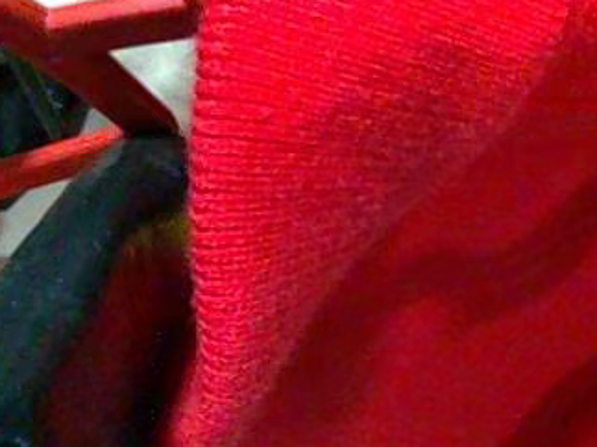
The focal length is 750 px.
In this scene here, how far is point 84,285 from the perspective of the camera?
0.068 metres

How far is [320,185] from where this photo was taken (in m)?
0.067

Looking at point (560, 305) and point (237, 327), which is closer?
point (237, 327)

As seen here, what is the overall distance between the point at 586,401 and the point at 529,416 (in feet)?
0.035

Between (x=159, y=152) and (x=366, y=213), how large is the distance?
0.032 meters

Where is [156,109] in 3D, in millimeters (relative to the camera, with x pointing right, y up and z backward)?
(-18, 15, -96)

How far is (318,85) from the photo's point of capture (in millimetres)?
65

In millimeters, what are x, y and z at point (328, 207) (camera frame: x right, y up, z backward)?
(3, 1, -68)

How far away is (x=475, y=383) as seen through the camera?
0.415 feet

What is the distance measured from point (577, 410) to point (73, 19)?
10.5 centimetres

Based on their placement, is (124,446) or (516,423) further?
(516,423)

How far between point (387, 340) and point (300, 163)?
0.059 m

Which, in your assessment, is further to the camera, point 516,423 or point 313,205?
point 516,423

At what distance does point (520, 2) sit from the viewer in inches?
2.62

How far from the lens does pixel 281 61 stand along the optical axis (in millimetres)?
64

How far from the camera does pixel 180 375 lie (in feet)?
0.268

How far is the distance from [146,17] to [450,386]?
78 mm

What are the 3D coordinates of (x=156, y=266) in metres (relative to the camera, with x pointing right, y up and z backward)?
(-0.015, -0.004, -0.081)

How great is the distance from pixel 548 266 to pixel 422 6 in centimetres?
6.0

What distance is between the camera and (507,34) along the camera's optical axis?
67 millimetres

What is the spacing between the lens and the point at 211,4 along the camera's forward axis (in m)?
0.064
